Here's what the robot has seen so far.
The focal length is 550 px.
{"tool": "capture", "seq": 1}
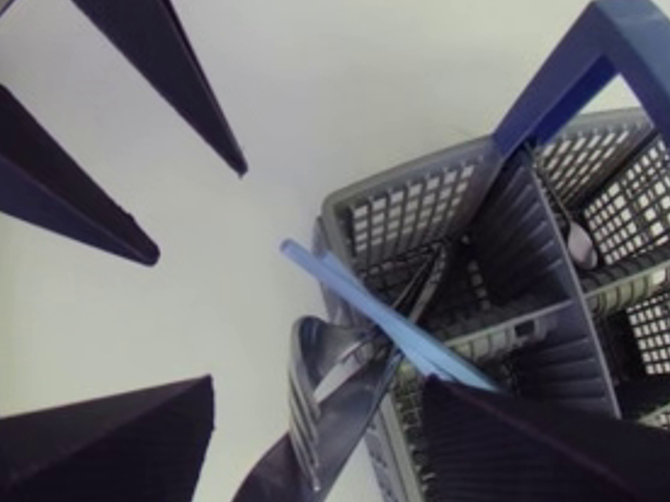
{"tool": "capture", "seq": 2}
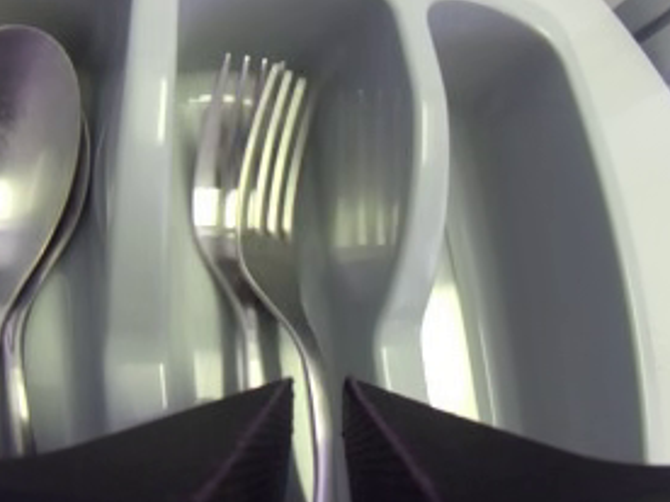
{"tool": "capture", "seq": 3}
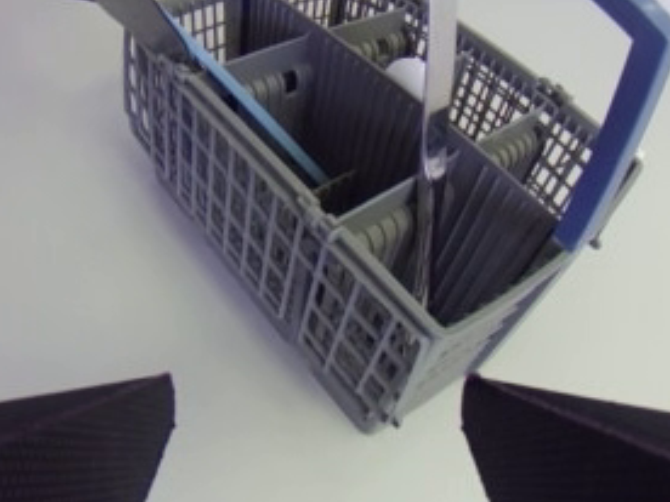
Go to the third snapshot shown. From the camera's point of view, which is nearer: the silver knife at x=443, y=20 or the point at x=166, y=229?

silver knife at x=443, y=20

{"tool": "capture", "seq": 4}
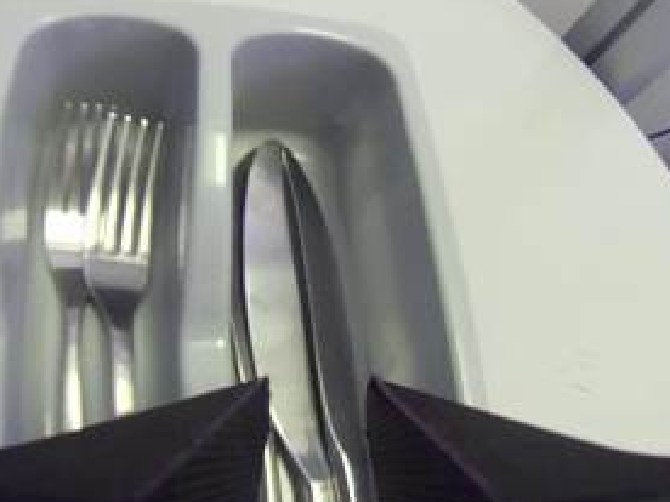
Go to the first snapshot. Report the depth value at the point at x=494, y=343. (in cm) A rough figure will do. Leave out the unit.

19

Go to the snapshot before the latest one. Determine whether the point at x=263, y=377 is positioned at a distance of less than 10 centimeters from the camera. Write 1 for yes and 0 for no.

0

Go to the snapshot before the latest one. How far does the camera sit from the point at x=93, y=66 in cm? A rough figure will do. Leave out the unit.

40

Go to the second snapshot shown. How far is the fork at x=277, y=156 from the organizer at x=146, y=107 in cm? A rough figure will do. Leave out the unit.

6

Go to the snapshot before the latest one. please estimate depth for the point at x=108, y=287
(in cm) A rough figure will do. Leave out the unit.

29

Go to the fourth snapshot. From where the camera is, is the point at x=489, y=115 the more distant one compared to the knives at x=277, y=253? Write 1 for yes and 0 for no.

1

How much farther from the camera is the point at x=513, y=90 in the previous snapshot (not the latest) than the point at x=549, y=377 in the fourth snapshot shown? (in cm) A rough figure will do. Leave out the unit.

5

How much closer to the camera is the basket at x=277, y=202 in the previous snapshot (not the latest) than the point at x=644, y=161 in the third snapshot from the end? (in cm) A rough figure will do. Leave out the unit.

7

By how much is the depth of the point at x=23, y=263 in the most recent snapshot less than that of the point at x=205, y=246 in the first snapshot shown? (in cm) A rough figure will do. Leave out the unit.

16

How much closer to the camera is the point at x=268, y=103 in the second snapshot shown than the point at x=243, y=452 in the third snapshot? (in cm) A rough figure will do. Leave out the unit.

10

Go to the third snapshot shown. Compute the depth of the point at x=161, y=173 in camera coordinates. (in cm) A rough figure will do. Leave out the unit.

30

